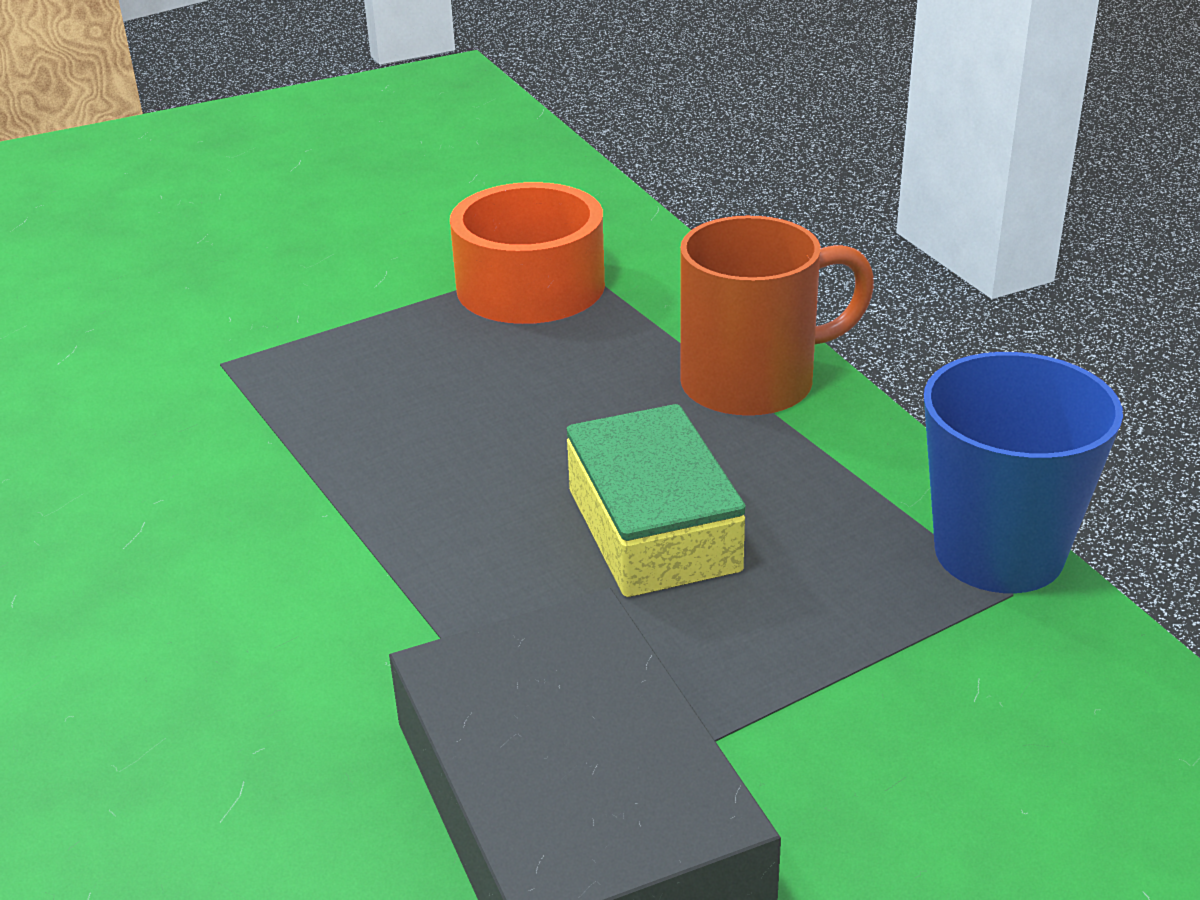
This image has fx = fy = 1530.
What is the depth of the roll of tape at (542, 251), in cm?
89.8
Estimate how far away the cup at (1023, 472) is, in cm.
69.8
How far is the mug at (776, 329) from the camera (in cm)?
82.9
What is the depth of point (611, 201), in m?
1.036
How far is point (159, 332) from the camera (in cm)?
90.9
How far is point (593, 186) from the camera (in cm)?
105.6
